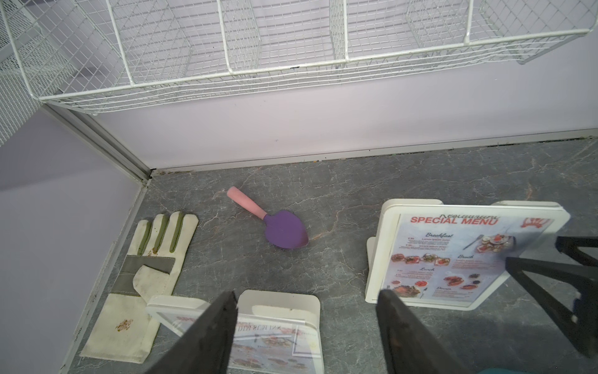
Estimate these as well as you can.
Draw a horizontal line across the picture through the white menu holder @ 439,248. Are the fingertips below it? Yes
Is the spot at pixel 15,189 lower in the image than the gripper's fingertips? No
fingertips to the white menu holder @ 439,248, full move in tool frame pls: Right by 0.160 m, down by 0.085 m, forward by 0.124 m
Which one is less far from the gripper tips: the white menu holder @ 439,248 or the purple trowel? The white menu holder
